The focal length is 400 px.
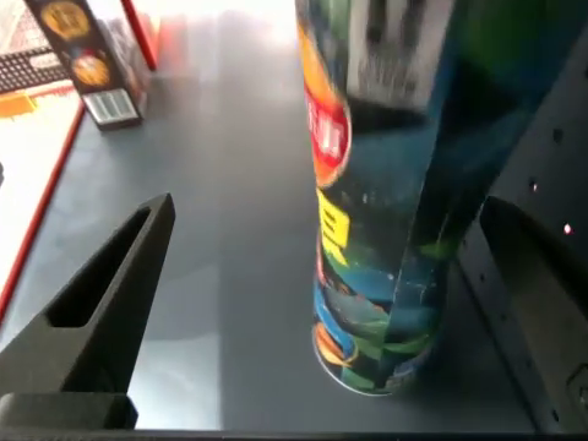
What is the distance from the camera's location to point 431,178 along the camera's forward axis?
0.092 m

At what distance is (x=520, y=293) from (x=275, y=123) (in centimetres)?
30.6

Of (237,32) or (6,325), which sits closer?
(6,325)

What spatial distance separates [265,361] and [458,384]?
0.112 m

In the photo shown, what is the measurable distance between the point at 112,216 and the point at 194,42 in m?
0.270

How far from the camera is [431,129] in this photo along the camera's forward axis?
0.270 ft

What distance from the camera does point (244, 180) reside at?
33.7cm

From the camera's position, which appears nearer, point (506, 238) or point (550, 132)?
point (506, 238)

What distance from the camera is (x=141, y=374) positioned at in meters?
0.241

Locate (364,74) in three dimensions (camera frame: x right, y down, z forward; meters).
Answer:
(0.014, -0.029, 0.079)

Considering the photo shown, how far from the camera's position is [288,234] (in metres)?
0.303

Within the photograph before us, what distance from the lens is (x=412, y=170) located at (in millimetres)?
92

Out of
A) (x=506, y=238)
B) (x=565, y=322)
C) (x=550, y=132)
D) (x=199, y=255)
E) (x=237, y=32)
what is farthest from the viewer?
(x=237, y=32)

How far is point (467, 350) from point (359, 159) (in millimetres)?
188

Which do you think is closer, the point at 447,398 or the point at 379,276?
the point at 379,276

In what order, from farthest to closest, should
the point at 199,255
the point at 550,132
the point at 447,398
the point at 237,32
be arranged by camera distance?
the point at 237,32, the point at 199,255, the point at 447,398, the point at 550,132

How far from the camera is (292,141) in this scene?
35.9 centimetres

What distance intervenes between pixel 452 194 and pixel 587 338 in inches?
1.59

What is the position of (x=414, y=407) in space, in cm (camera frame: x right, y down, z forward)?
(6.6, 10.3, 21.9)

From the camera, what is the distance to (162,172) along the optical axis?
0.346 meters

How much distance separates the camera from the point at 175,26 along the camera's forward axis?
514mm

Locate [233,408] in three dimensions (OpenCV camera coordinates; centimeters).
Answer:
(-3.4, 10.7, 22.8)

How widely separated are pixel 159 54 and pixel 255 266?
1.046 ft
